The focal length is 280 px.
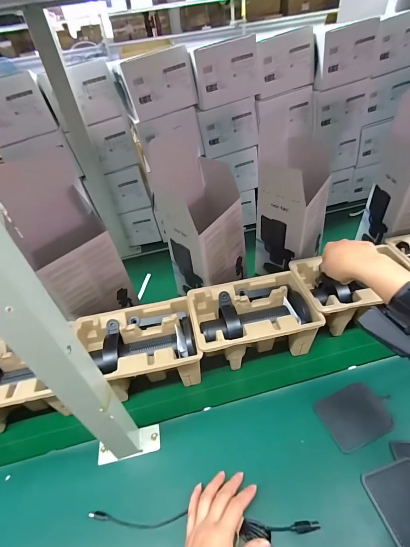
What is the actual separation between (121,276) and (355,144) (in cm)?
76.4

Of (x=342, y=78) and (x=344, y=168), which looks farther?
(x=344, y=168)

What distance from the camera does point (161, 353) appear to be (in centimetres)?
47.2

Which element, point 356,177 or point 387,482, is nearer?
point 387,482

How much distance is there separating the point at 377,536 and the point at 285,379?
25.0cm

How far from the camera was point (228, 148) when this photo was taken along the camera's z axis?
29.57 inches

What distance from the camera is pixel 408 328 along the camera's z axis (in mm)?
348

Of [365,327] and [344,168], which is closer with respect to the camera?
[365,327]

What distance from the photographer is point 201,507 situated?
1.221 feet

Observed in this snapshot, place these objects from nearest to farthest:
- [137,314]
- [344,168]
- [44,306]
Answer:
1. [44,306]
2. [137,314]
3. [344,168]

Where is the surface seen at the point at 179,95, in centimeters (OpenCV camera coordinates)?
(-5.7, -40.5, 64.8)

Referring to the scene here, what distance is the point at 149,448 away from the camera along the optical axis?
1.510 feet

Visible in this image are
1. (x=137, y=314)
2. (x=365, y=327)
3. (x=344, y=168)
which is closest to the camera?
(x=365, y=327)

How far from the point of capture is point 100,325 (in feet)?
1.787

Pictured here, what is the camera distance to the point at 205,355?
575 millimetres

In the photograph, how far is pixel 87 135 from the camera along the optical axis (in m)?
0.647

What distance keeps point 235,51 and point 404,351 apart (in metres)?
0.662

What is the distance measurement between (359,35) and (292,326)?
703mm

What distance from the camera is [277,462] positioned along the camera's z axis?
1.440 feet

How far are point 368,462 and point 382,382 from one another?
0.425 feet

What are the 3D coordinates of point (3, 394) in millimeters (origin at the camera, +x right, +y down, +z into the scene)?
(-321, 193, 452)

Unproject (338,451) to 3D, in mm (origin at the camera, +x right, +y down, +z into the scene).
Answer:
(202, 270, 431)

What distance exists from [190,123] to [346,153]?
1.545 feet
